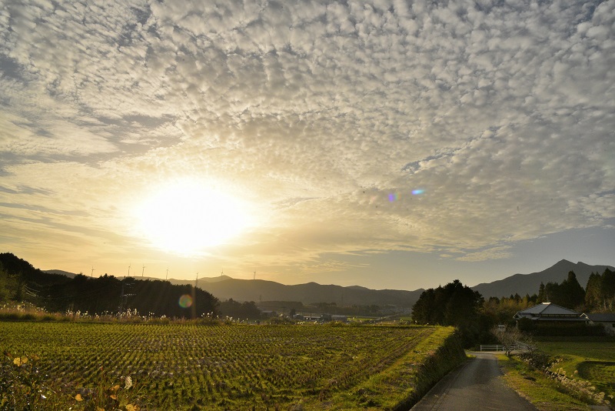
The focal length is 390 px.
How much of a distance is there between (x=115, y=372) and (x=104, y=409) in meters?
13.2

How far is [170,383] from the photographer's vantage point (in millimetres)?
16484

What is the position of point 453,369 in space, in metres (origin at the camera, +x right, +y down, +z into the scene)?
(12.37, 13.88, 33.25)

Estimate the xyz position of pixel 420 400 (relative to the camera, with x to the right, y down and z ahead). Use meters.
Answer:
(5.20, 9.00, 18.08)

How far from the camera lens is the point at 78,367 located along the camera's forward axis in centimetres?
1905

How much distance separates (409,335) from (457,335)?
1437cm

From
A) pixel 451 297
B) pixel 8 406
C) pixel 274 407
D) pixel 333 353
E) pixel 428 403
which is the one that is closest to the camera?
pixel 8 406

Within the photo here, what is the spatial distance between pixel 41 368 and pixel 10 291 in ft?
253

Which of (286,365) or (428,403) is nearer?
(428,403)

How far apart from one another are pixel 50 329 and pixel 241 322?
28713 millimetres

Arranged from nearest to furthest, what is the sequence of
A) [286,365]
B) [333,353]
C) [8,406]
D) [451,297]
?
1. [8,406]
2. [286,365]
3. [333,353]
4. [451,297]

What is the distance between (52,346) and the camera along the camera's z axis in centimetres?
2536

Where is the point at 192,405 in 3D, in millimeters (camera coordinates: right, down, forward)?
(-4023, 6984, 13703)

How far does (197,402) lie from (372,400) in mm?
6512

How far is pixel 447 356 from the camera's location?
3481cm

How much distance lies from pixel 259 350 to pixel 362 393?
14792mm

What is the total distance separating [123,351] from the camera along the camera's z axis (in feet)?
82.9

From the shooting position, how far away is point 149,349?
27.1 m

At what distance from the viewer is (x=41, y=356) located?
67.4ft

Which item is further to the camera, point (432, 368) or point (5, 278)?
point (5, 278)

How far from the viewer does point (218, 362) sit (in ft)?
75.5

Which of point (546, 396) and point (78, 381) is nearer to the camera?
point (78, 381)

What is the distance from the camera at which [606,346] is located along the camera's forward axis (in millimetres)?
61750
